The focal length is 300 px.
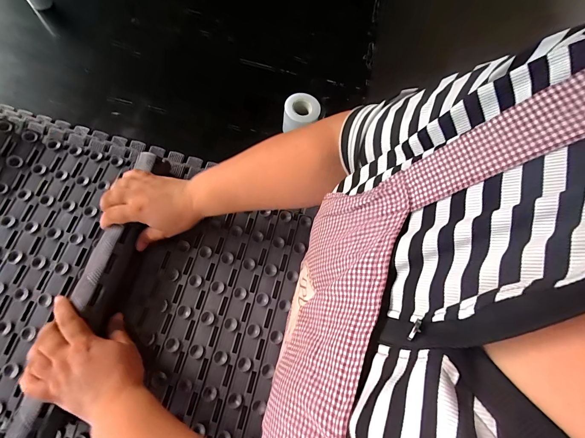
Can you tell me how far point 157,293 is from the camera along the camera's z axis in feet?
1.457

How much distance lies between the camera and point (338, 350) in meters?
0.217

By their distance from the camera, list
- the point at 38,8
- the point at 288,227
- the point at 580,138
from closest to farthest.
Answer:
1. the point at 580,138
2. the point at 288,227
3. the point at 38,8

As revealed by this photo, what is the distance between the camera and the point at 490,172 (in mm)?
188

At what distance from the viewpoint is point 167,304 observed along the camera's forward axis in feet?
1.450

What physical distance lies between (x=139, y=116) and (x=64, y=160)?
0.151 metres

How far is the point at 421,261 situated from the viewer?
20.6cm

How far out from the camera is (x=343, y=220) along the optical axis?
28.1 centimetres

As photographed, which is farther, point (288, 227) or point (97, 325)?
point (288, 227)

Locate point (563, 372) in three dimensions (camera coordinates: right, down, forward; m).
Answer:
(0.120, 0.068, 0.134)

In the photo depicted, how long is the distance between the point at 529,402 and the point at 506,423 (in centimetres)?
1.4

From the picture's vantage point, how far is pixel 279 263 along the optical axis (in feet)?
1.581

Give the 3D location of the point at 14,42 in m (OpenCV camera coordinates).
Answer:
(-0.574, -0.364, 0.622)

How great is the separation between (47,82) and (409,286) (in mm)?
749

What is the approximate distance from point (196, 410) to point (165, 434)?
10.6 centimetres

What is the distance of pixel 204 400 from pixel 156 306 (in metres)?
0.145

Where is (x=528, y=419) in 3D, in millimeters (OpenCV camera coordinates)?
(104, 89, 133)

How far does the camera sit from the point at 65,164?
1.620 ft

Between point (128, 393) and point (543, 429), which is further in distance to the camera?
point (128, 393)

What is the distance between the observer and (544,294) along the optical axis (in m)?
0.144

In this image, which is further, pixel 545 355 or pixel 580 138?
pixel 580 138

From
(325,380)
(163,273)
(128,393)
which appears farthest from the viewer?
(163,273)

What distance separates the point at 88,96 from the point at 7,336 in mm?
444
